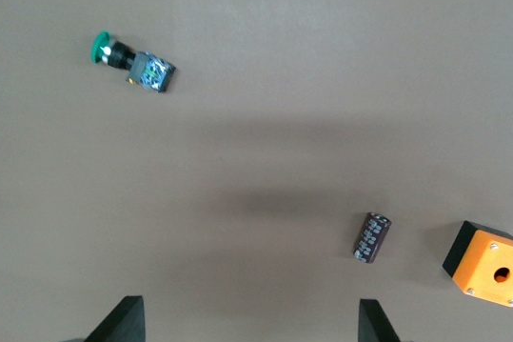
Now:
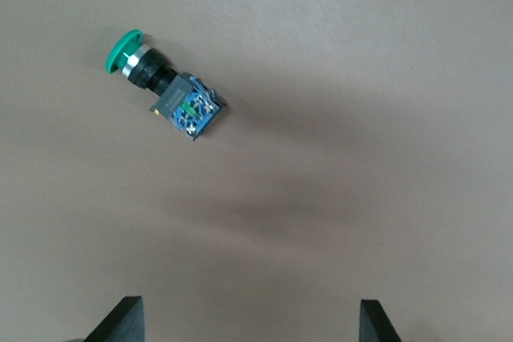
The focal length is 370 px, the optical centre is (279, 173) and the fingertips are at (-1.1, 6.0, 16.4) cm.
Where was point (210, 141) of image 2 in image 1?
[172, 93]
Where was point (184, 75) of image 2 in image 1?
[141, 52]
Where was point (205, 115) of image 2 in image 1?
[161, 74]
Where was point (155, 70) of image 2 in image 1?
[122, 53]
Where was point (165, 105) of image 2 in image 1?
[134, 74]
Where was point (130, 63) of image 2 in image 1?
[106, 53]
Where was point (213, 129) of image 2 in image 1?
[171, 84]
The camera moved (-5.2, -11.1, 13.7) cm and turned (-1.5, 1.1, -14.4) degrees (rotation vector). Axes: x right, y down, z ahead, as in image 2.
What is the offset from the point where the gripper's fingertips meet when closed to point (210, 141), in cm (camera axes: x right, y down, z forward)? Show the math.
In image 1: (172, 93)
Lens distortion: small
Without the rotation = (172, 93) rotated by (1.5, -1.1, 14.4) degrees = (188, 57)
Parallax in y = 57 − 141 = -84 px
Pixels from centre = 57 − 173 = -116 px
Depth = (focal length × move down − pixels from centre × move ahead) ÷ parallax = (370 × (-11.1) − (-116) × 13.7) ÷ (-84) = (-4107 − (-1589.2)) ÷ (-84) = -2517.8 ÷ (-84) = 30.0 cm
Right of the camera = (x − centre x) × depth ÷ focal length = (210 − 279) × 30.0 ÷ 370 = -5.6 cm
Down from the camera = (y − centre y) × depth ÷ focal length = (141 − 173) × 30.0 ÷ 370 = -2.6 cm
From the fingertips = (right, down, depth) − fingertips = (-5.6, -2.6, 30.0) − (-1.1, 6.0, 16.4) = (-4.5, -8.6, 13.6) cm
Between the fingers? no
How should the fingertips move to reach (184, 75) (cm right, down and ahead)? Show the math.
In image 1: (141, 52)
Lens distortion: small
Without the rotation = (141, 52) rotated by (1.5, -1.1, 14.4) degrees = (168, 8)
Parallax in y = 8 − 75 = -67 px
Pixels from centre = 8 − 173 = -165 px
Depth = (focal length × move down − pixels from centre × move ahead) ÷ parallax = (370 × (-11.1) − (-165) × 13.7) ÷ (-67) = (-4107 − (-2260.5)) ÷ (-67) = -1846.5 ÷ (-67) = 27.6 cm
Right of the camera = (x − centre x) × depth ÷ focal length = (184 − 279) × 27.6 ÷ 370 = -7.1 cm
Down from the camera = (y − centre y) × depth ÷ focal length = (75 − 173) × 27.6 ÷ 370 = -7.3 cm
From the fingertips = (right, down, depth) − fingertips = (-7.1, -7.3, 27.6) − (-1.1, 6.0, 16.4) = (-6.0, -13.3, 11.2) cm
Between the fingers? no
